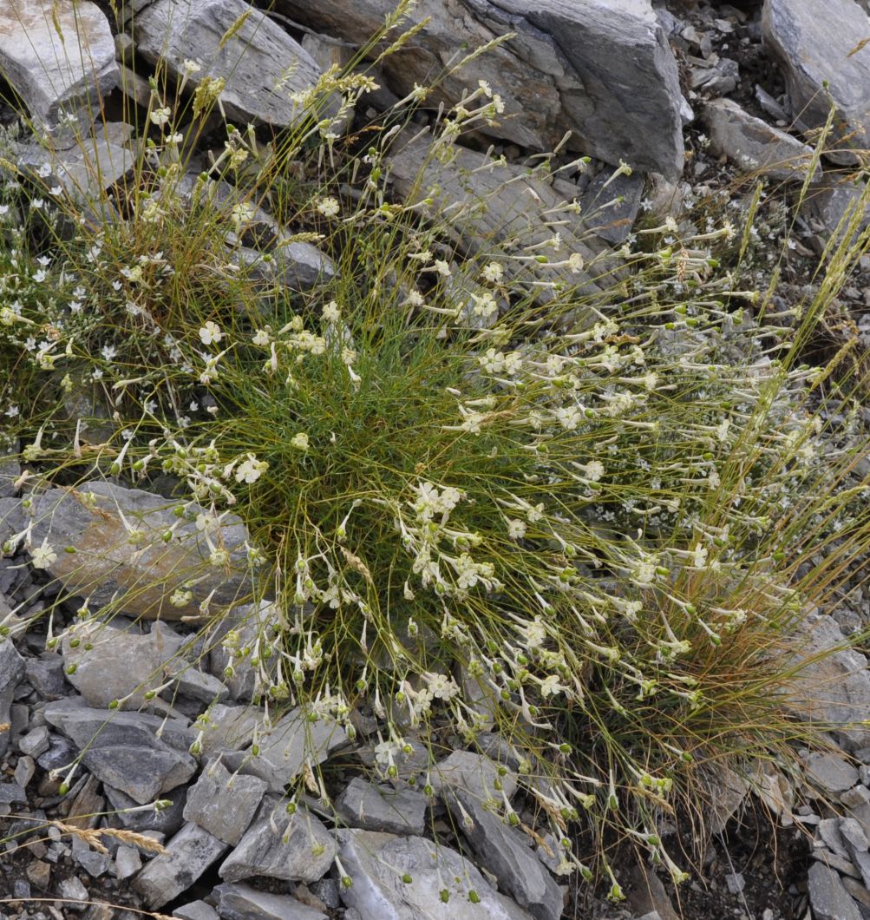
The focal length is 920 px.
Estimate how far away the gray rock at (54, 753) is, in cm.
271.3
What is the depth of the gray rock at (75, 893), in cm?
248.8
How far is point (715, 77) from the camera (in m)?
5.625
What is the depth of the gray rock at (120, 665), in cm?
289.1
